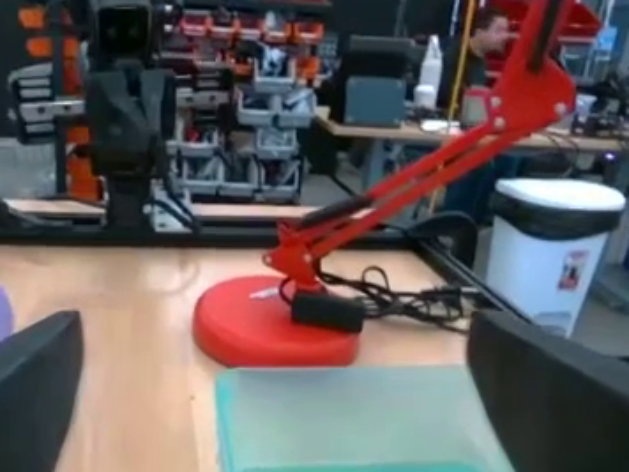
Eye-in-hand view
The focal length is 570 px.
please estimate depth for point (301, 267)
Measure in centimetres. It's about 50.3 centimetres away.
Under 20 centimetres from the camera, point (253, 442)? no
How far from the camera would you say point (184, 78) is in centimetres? Its depth is about 47.8 centimetres.
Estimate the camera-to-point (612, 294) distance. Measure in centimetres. Somewhere near 287.8 centimetres.
